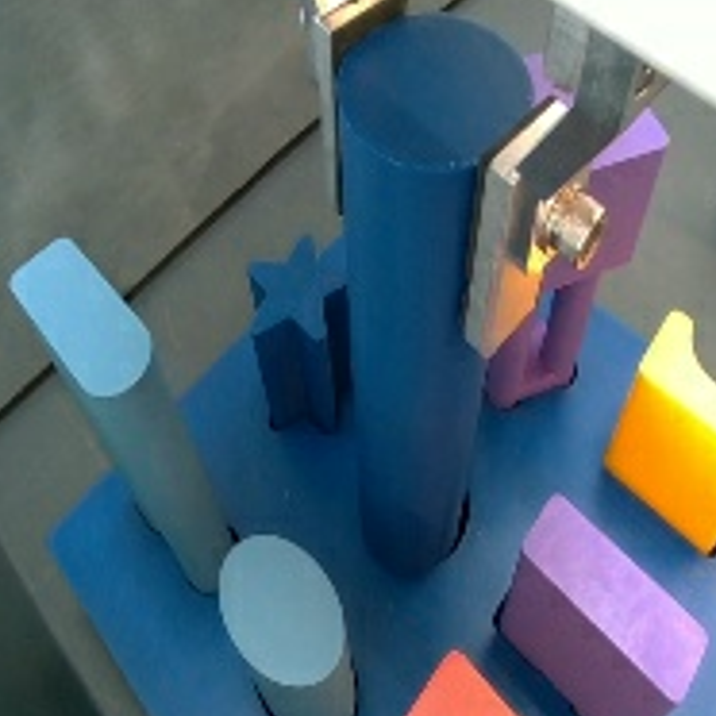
camera to point (x=398, y=28) distance pls
I need it in inches. Just the number.
=> 5.4
Is distance camera to point (x=563, y=213) smaller than 7 inches? Reply YES or NO.
=> YES
From the camera, how far is point (x=540, y=329) (inches)? Just the number.
=> 10.7
Which is further off, point (x=348, y=229) or point (x=694, y=394)?
=> point (x=694, y=394)
how far away is point (x=282, y=209) from the camera in this shot
I need it in inches. Just the number.
=> 16.0
Tell me how far into the scene point (x=163, y=667) sits, measured from the camera. I need it in inches. Just the number.
=> 8.8
